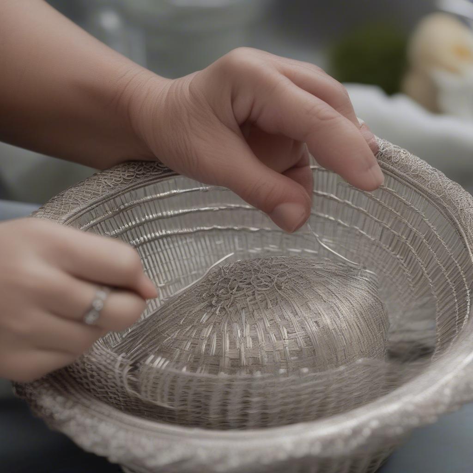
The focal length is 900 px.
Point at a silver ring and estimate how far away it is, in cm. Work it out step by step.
Location: (96, 306)
Edges: (87, 324), (106, 287)
Apparent size = sqrt((106 - 87)**2 + (324 - 287)**2) = 42 px
Real size ~ 2.0 cm
Distance = focal length * real size / apparent size = 900 * 2.0 / 42 = 42.9 cm
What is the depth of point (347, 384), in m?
0.482
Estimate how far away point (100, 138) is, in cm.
60.8
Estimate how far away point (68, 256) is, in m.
0.429
